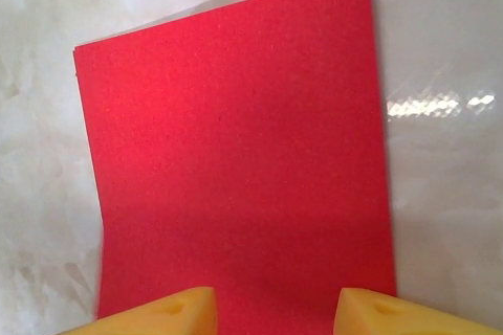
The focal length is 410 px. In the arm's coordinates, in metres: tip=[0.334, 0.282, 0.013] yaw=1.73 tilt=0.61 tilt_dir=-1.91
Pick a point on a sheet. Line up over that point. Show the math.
Sheet: pixel (237, 136)
Going straight down, the gripper lands at: (292, 296)
Error right in the image ≈ -0.014 m
Error up in the image ≈ 0.037 m
Image right, in the arm's axes = (cos(yaw), sin(yaw)) = (cos(1.73), sin(1.73)) = (-0.159, 0.987)
Image up, in the arm's axes = (-sin(yaw), cos(yaw)) = (-0.987, -0.159)
Move = error right × image right + error up × image up = -0.014 × (-0.159, 0.987) + 0.037 × (-0.987, -0.159) = (-0.034, -0.020) m
Target = tip + move = (0.334, 0.282) + (-0.034, -0.020) = (0.300, 0.262) m
Length of the move = √((-0.034)² + (-0.020)²) = 0.039 m
Lined up to begin with (within 0.02 m)? 0.039 ≥ 0.02, so no
